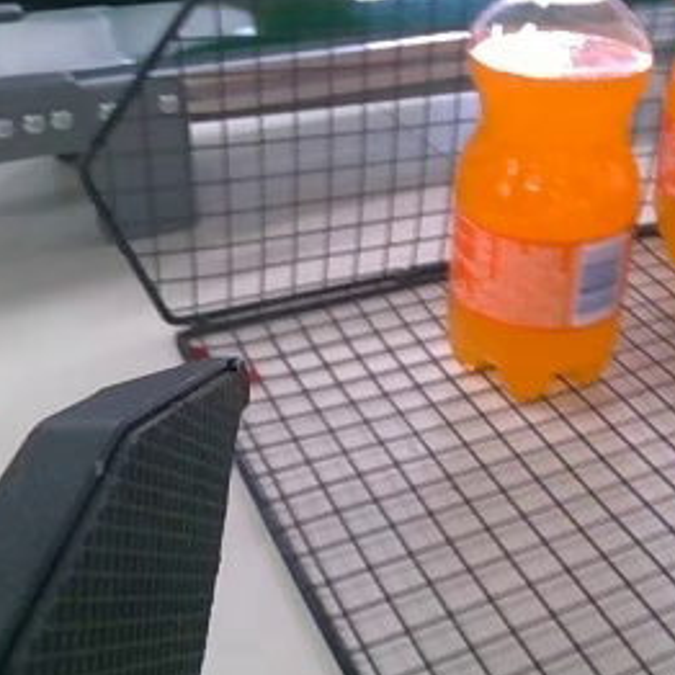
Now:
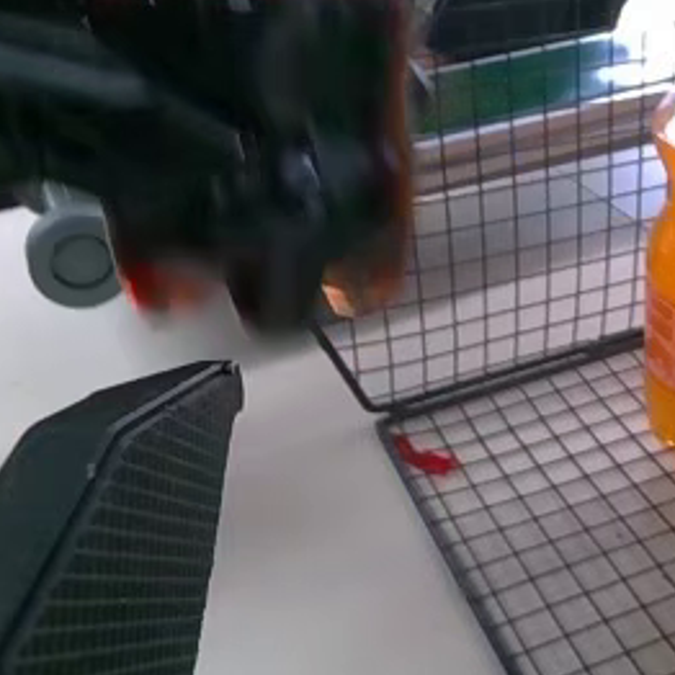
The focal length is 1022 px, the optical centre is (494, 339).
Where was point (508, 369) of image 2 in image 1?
[316, 291]
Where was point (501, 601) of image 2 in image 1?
[297, 517]
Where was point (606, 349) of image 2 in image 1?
[415, 278]
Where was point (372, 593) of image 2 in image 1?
hidden
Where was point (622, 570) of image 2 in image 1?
[416, 485]
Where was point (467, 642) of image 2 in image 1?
[257, 550]
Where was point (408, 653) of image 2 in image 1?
hidden
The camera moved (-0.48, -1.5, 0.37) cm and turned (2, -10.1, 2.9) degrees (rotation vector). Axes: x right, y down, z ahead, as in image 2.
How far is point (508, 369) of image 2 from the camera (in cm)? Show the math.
Same point in image 1: (316, 291)
Lens distortion: small
Without the rotation = (316, 291) rotated by (-2, 10.1, -2.9) degrees = (497, 332)
Shift in y = 332 - 369 = -37 px
Pixels from centre = 332 - 339 = -7 px
Depth = (focal length * move down - pixels from centre * move ahead) / shift = (1022 * (-1.5) - (-7) * 0.37) / (-37) = (-1533 - (-2.59)) / (-37) = -1530.41 / (-37) = 41.4 cm
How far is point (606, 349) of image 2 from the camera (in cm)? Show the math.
Same point in image 1: (415, 278)
Lens distortion: small
Without the rotation = (415, 278) rotated by (-2, 10.1, -2.9) degrees = (593, 313)
Shift in y = 313 - 349 = -36 px
Pixels from centre = 313 - 339 = -26 px
Depth = (focal length * move down - pixels from centre * move ahead) / shift = (1022 * (-1.5) - (-26) * 0.37) / (-36) = (-1533 - (-9.62)) / (-36) = -1523.38 / (-36) = 42.3 cm
